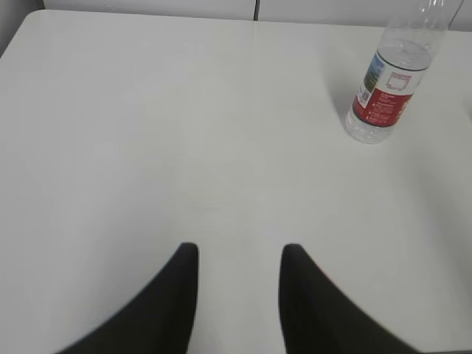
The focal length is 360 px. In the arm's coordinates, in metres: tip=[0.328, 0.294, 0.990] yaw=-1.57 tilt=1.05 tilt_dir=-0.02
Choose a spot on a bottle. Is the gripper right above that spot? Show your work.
Bottle: at (386, 92)
Spot straight below the gripper: below the picture
Error right in the picture ≈ 0.177 m
Error up in the picture ≈ 0.283 m
Picture right, in the arm's axes = (cos(yaw), sin(yaw)) = (cos(-1.57), sin(-1.57)) = (0.001, -1.000)
Picture up, in the arm's axes = (-sin(yaw), cos(yaw)) = (1.000, 0.001)
Move = error right · picture right + error up · picture up = 0.177 · (0.001, -1.000) + 0.283 · (1.000, 0.001) = (0.283, -0.177) m
Goal = tip + move = (0.328, 0.294) + (0.283, -0.177) = (0.611, 0.117) m
Distance to move = √(0.283² + (-0.177)²) = 0.334 m
Lined up (within 0.02 m)? 0.334 ≥ 0.02, so no
